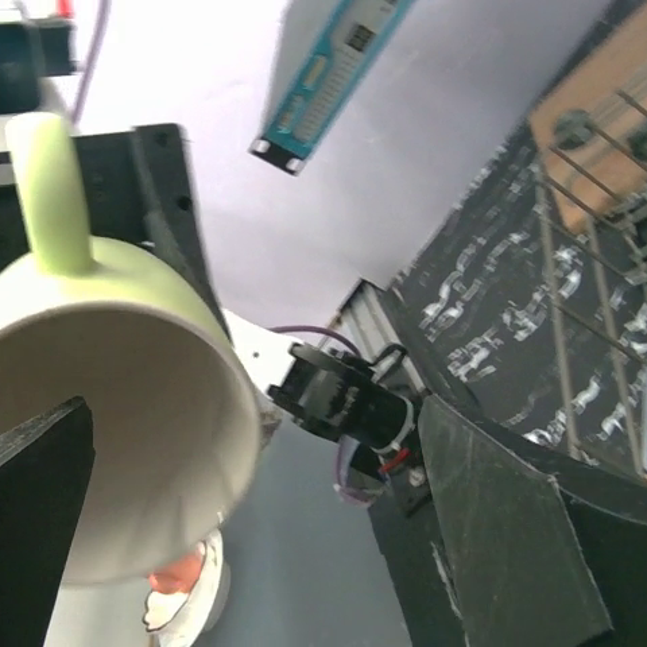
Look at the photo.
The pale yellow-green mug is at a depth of 18 cm.
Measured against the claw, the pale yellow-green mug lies left.
